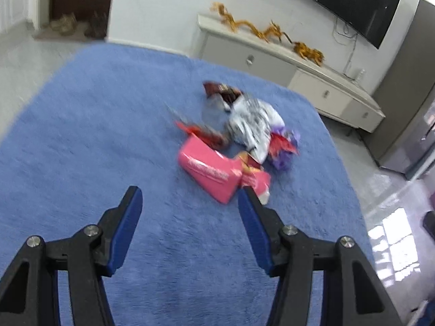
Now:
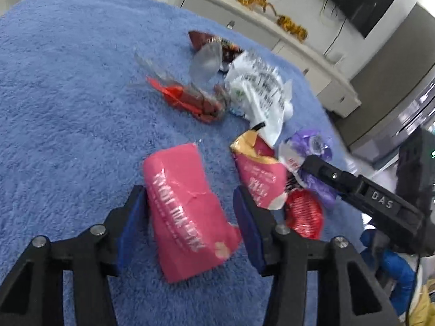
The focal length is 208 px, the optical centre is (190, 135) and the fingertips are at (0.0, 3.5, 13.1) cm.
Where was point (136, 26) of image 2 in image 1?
[164, 81]
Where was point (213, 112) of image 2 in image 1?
[220, 142]
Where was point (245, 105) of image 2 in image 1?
[242, 135]
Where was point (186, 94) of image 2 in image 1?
[201, 132]
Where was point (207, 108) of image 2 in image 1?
[215, 140]
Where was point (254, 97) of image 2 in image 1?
[247, 129]
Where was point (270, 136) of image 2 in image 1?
[260, 155]
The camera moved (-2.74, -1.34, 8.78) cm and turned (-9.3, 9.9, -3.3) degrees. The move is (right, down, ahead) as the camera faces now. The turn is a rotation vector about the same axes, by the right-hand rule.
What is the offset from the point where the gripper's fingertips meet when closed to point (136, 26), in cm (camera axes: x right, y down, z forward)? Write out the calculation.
Same point in image 1: (164, 81)
Lens distortion: too large to triangulate
Depth by eye ≈ 24.4 cm
Right of the camera ≈ -7.2 cm
Down from the camera ≈ -14.5 cm
Offset = (right, down, depth) − fingertips = (-7.2, -14.5, 24.4) − (0.0, 3.5, 13.1) = (-7.2, -18.0, 11.3) cm
Would the fingertips close on that exact spot? no
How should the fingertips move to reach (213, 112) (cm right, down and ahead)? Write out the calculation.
Same point in image 1: (220, 142)
Lens distortion: small
With the camera's turn undone = (220, 142) rotated by (9.3, -9.9, 3.3) degrees = (184, 109)
Shift in x = 184 − 213 = -29 px
Pixels from centre = 184 − 190 = -6 px
Depth = (focal length × move right − pixels from centre × move ahead) ÷ shift = (208 × (-2.74) − (-6) × 8.78) ÷ (-29) = (-569.92 − (-52.68)) ÷ (-29) = -517.24 ÷ (-29) = 17.8 cm
Right of the camera = (x − centre x) × depth ÷ focal length = (213 − 190) × 17.8 ÷ 208 = 2.0 cm
Down from the camera = (y − centre y) × depth ÷ focal length = (112 − 135) × 17.8 ÷ 208 = -2.0 cm
Offset = (right, down, depth) − fingertips = (2.0, -2.0, 17.8) − (0.0, 3.5, 13.1) = (2.0, -5.5, 4.7) cm
Would the fingertips close on that exact spot? no
